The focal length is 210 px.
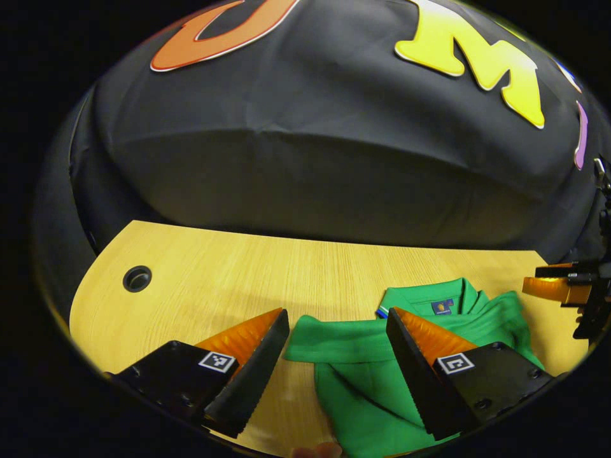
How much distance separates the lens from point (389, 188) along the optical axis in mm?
266

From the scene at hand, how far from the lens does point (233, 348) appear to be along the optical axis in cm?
8.7

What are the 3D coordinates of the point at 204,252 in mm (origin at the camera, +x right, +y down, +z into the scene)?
(-157, 39, 285)

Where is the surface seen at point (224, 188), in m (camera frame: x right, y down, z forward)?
(-0.124, -0.068, 0.287)

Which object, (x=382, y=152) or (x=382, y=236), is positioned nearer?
(x=382, y=152)

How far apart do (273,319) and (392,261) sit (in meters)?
0.22

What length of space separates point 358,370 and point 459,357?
134 millimetres

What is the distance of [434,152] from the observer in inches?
8.78

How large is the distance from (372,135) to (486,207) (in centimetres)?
26.3

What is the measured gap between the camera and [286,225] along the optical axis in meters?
0.32

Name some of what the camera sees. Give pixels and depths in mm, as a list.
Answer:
- green polo shirt (344, 340): 178 mm
- wooden table (223, 273): 255 mm

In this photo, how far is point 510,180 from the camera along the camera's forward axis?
219 mm

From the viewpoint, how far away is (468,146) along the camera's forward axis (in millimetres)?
205

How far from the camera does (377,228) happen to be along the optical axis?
310mm

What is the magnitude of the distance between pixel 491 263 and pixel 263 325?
42.8cm

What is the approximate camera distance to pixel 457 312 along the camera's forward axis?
0.640ft

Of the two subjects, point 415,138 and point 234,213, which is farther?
point 234,213

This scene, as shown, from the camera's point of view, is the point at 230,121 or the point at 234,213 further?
the point at 234,213
